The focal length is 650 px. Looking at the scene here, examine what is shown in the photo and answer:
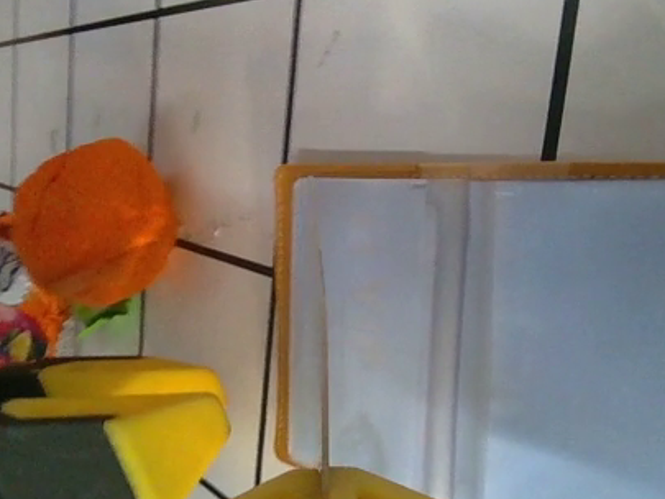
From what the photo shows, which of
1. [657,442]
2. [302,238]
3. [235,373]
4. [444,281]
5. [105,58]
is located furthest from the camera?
[105,58]

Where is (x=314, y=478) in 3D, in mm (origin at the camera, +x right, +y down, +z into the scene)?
(-2, 30, 85)

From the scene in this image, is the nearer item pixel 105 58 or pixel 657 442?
pixel 657 442

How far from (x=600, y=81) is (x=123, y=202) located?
171mm

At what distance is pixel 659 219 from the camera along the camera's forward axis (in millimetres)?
132

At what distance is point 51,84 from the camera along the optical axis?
1.268 feet

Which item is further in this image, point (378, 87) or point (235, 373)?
point (235, 373)

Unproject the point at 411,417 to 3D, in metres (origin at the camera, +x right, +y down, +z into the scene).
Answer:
(0.022, 0.047, 0.180)

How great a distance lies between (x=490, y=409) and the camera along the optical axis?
161mm

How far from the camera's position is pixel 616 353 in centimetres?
13.8

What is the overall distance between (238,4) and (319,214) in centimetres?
9.5

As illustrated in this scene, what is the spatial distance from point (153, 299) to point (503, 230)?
7.66 inches

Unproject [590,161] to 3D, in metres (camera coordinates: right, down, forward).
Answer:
(0.059, -0.020, 0.150)

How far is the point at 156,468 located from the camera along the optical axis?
175mm

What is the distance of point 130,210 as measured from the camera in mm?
246

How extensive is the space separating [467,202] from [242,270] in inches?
4.38

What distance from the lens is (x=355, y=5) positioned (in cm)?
20.2

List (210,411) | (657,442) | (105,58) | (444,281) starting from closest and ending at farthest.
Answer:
(657,442)
(444,281)
(210,411)
(105,58)

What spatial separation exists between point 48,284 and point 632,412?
0.682 ft

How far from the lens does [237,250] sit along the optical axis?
0.253 metres

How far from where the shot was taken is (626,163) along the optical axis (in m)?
0.144

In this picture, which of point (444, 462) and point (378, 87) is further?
point (378, 87)

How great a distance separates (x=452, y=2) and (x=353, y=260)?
0.076 meters
